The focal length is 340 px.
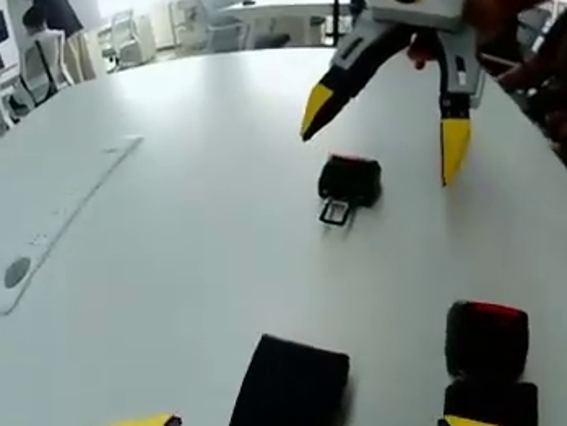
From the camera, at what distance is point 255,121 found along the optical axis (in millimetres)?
447

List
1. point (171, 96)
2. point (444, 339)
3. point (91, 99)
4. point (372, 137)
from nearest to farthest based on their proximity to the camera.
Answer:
point (444, 339) → point (372, 137) → point (171, 96) → point (91, 99)

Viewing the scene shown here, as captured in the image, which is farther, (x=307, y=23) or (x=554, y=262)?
(x=307, y=23)

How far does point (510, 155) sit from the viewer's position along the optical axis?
1.151 ft

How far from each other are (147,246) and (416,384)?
241mm

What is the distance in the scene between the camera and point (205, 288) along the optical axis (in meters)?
0.246

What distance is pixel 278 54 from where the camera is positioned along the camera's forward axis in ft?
2.335

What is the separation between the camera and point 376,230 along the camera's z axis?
27.4 centimetres

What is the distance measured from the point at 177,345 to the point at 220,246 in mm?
92

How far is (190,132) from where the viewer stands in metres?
0.446

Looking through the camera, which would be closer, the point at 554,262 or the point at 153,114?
the point at 554,262

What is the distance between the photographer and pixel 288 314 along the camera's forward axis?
22.3 centimetres

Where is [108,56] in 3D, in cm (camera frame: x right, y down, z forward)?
(-207.7, -191.2, 341.0)

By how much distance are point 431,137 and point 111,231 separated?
14.61 inches

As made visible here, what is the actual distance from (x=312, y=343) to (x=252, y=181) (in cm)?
18.4

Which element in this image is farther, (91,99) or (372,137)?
(91,99)

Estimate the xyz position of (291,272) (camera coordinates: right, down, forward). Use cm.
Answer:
(0.6, 4.3, 25.0)

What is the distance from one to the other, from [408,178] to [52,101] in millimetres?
952

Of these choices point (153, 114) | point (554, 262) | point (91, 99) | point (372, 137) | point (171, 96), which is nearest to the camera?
point (554, 262)

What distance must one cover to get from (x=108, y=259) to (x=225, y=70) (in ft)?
1.637

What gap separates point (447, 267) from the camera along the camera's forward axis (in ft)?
0.779

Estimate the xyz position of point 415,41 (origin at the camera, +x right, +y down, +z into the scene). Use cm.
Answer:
(11.1, -15.4, 26.0)

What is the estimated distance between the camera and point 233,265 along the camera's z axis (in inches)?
10.23
